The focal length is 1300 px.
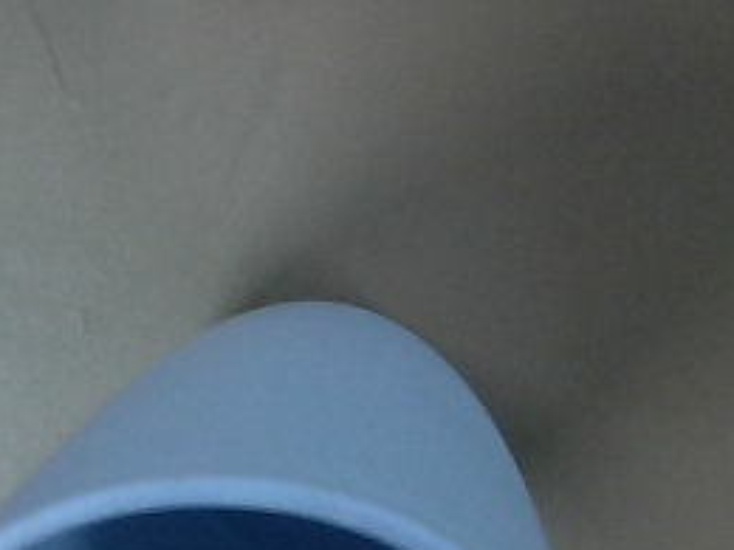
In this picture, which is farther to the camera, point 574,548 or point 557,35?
point 574,548

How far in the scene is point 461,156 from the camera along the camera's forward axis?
0.704 feet

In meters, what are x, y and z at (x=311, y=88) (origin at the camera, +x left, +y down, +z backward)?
(0.009, -0.030, -0.213)

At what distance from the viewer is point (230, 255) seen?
8.71 inches

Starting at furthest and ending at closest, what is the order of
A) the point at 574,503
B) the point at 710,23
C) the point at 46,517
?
1. the point at 574,503
2. the point at 710,23
3. the point at 46,517

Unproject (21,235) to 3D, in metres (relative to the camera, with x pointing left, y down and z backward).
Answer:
(0.058, -0.007, -0.223)

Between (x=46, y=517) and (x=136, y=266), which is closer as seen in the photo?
(x=46, y=517)

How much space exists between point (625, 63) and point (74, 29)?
0.088 m

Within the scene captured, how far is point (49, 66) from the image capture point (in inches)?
8.48

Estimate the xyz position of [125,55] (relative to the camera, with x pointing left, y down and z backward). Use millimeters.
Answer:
(39, -35, -214)

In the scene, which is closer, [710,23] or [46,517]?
[46,517]

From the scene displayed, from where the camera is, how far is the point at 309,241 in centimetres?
22.0

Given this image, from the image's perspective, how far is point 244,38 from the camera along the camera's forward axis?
21.2cm

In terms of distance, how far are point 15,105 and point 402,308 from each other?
0.236 ft

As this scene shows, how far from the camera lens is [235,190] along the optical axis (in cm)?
21.8

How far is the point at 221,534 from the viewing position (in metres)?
0.229

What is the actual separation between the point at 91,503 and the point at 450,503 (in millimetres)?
39

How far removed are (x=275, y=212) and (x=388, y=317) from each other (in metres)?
0.026

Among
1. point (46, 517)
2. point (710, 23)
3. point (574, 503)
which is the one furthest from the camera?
point (574, 503)

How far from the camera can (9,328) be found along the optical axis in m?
0.227

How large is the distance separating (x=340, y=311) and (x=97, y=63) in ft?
0.184

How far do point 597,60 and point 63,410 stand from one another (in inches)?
4.30

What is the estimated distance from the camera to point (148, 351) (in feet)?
0.743
